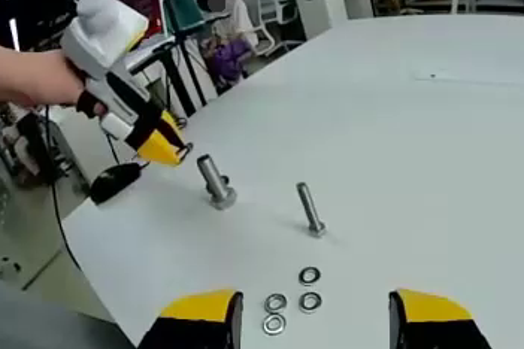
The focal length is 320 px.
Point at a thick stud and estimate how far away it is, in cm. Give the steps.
Location: (214, 181)
Edges: (207, 154), (227, 208)
Size in the image = sqrt((227 - 207)^2 + (208 - 154)^2) = 58 px
True size ≈ 7.0 cm
Depth = focal length * true size / size in the image = 320 * 7.0 / 58 = 38.6 cm
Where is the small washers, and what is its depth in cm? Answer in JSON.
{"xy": [275, 303], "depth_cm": 24.6}
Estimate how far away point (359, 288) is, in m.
0.24
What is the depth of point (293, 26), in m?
3.76
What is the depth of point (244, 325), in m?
0.23
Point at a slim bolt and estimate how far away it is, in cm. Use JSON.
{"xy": [309, 209], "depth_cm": 28.6}
